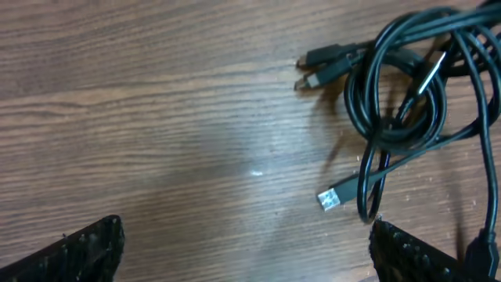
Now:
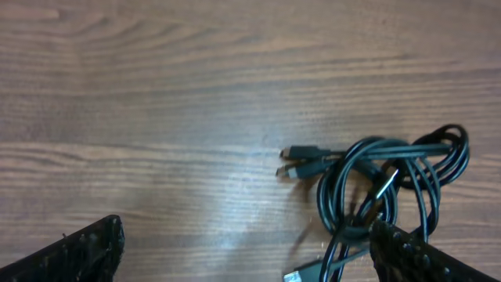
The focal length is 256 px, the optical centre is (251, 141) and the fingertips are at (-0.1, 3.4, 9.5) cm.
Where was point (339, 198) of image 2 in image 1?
[372, 96]
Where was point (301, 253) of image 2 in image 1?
[335, 170]
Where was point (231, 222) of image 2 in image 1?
[252, 147]
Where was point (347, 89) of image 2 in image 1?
out of view
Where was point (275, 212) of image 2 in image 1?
[300, 130]
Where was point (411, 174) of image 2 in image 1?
[464, 53]
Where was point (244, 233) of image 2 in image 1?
[268, 157]
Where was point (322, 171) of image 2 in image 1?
[347, 69]
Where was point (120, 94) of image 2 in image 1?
[104, 28]
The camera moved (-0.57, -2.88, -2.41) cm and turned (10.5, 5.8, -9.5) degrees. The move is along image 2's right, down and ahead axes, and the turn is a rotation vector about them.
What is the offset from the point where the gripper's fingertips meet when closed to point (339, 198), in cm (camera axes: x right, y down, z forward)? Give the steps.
Same point in image 1: (372, 96)
Lens distortion: small
Corrected for the turn = (372, 96) rotated by (-10.5, -5.8, 9.5) degrees = (342, 161)
Parallax in y = 161 − 198 = -37 px
Pixels from centre = 161 − 141 = 20 px
Depth = (focal length × move down − pixels from centre × move ahead) / parallax = (256 × (-2.88) − 20 × (-2.41)) / (-37) = (-737.28 − (-48.2)) / (-37) = -689.08 / (-37) = 18.6 cm
Right of the camera = (x − centre x) × depth / focal length = (339 − 251) × 18.6 / 256 = 6.4 cm
Down from the camera = (y − centre y) × depth / focal length = (198 − 141) × 18.6 / 256 = 4.1 cm
Offset = (right, down, depth) − fingertips = (6.4, 4.1, 18.6) − (-0.1, 3.4, 9.5) = (6.5, 0.7, 9.1) cm
Between the fingers? no
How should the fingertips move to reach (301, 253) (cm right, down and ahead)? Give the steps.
Same point in image 1: (335, 170)
Lens distortion: small
Corrected for the turn = (335, 170) rotated by (-10.5, -5.8, 9.5) degrees = (300, 229)
Parallax in y = 229 − 253 = -24 px
Pixels from centre = 229 − 141 = 88 px
Depth = (focal length × move down − pixels from centre × move ahead) / parallax = (256 × (-2.88) − 88 × (-2.41)) / (-24) = (-737.28 − (-212.08)) / (-24) = -525.2 / (-24) = 21.9 cm
Right of the camera ≈ 4.4 cm
Down from the camera ≈ 9.7 cm
Offset = (right, down, depth) − fingertips = (4.4, 9.7, 21.9) − (-0.1, 3.4, 9.5) = (4.5, 6.3, 12.4) cm
Between the fingers? no
